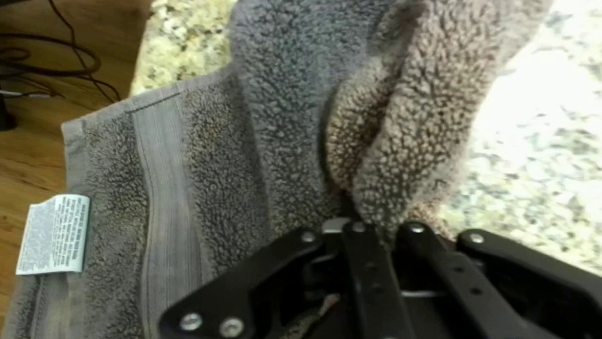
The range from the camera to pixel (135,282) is 20 centimetres.
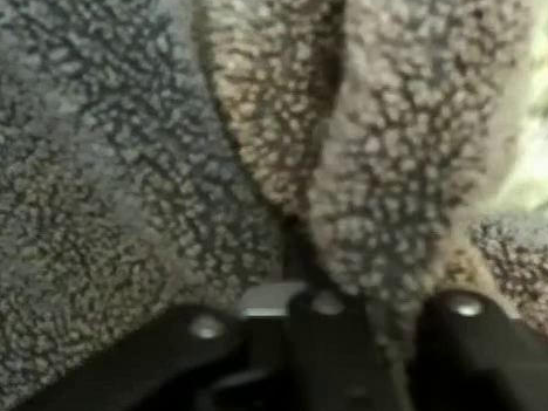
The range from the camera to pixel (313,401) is 10 centimetres.
